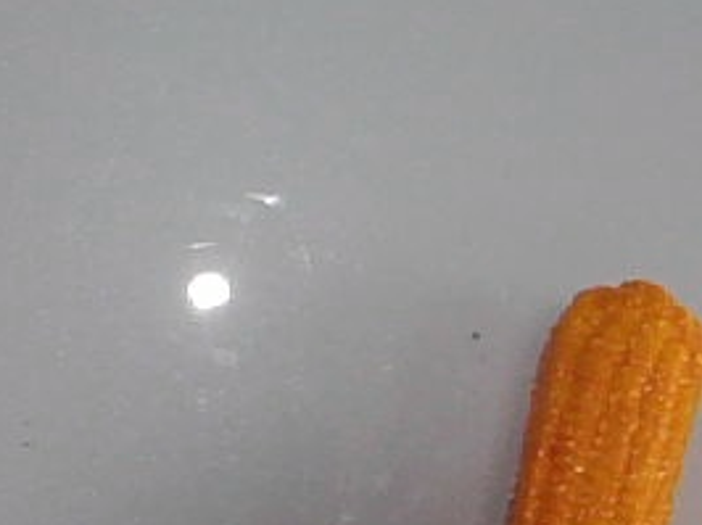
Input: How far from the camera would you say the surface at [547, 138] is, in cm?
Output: 43.9 cm
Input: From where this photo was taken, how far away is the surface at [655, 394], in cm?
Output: 34.2 cm
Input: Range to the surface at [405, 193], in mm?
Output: 432 mm
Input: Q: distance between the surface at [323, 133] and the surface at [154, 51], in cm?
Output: 7.2 cm
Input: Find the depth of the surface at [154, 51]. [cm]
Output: 47.2 cm
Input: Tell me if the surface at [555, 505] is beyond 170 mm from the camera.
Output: yes
